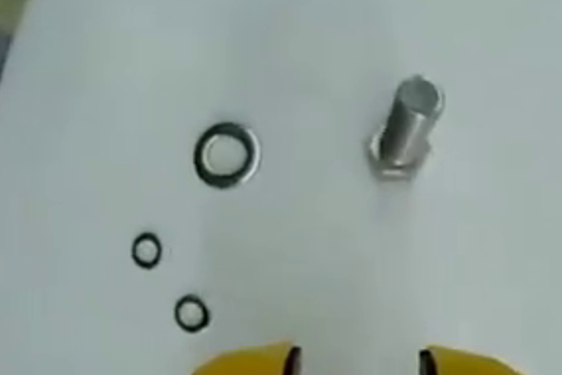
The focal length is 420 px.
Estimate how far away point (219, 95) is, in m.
0.222
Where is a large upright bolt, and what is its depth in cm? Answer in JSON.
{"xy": [401, 125], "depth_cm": 16.6}
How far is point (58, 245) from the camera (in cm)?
19.3
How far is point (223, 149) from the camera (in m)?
0.213
